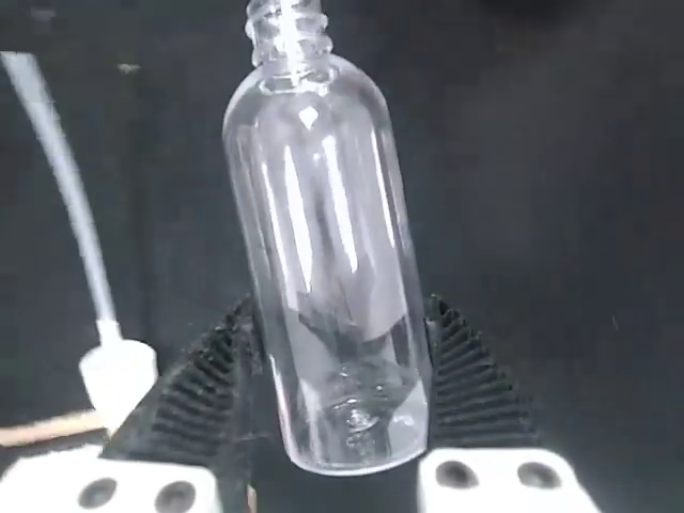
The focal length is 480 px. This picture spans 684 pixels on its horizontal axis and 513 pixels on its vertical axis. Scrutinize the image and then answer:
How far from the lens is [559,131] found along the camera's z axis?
168 millimetres

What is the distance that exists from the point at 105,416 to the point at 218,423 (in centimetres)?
10.8

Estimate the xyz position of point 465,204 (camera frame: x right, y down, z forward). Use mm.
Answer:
(46, -17, 174)

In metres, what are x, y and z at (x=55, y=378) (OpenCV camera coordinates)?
(-0.108, 0.049, 0.186)

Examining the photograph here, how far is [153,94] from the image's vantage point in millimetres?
156

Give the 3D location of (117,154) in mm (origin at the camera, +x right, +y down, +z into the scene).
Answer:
(-73, -32, 162)

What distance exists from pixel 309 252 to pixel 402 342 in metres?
0.03

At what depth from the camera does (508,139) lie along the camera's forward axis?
167mm

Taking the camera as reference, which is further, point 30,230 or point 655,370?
point 655,370

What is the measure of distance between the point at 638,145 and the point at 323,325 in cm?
13.4

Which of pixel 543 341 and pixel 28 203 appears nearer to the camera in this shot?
pixel 28 203

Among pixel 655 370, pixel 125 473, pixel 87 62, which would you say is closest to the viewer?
pixel 125 473

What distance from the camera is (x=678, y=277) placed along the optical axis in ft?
0.61

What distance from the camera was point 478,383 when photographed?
0.321 ft

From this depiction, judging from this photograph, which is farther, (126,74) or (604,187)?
(604,187)

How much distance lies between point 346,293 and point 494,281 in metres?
0.09

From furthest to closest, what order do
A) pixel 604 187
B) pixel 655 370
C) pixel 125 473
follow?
pixel 655 370 > pixel 604 187 > pixel 125 473

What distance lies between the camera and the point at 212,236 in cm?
17.2

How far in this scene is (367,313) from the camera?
11.5 cm

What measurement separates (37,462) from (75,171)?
12.2cm

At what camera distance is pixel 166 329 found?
0.596 feet

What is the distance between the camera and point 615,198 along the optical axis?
0.18m

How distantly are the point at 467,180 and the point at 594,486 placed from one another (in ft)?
0.51
